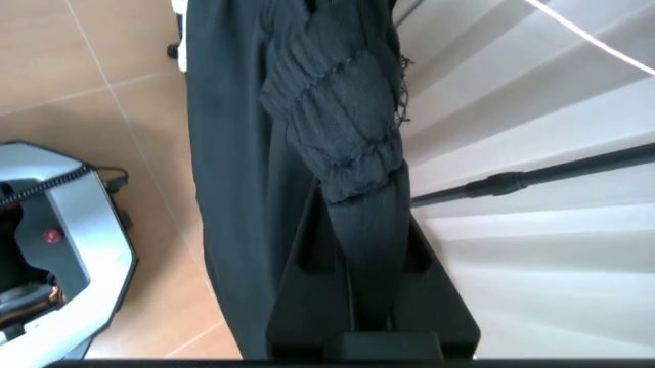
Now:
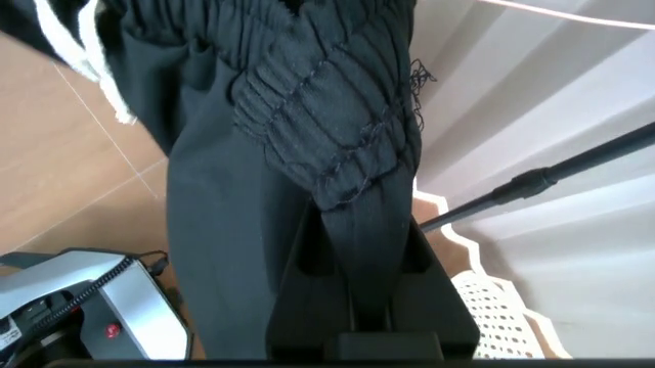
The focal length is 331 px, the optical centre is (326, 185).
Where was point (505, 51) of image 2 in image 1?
[505, 64]
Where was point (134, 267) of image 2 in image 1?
[90, 178]
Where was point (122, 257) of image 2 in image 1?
[78, 164]
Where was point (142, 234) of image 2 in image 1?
[101, 149]
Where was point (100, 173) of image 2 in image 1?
[67, 72]
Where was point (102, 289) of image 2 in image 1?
[50, 192]
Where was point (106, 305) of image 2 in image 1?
[51, 209]
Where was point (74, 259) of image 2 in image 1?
[22, 153]
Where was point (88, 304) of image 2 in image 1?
[30, 203]
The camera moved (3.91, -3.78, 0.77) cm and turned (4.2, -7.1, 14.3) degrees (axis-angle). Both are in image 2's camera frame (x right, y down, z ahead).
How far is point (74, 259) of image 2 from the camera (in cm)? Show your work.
Same point in image 1: (22, 153)
Lens distortion: small
Corrected for the turn = (22, 153) rotated by (-4.2, 7.1, -14.3) degrees = (93, 243)
Parallax in x = 93 − 74 = 19 px
Pixels from centre = 93 − 326 = -233 px
Depth = (focal length × move right − pixels from centre × move ahead) ÷ parallax = (331 × 3.91 − (-233) × 0.77) ÷ 19 = (1294.21 − (-179.41)) ÷ 19 = 1473.62 ÷ 19 = 77.6 cm
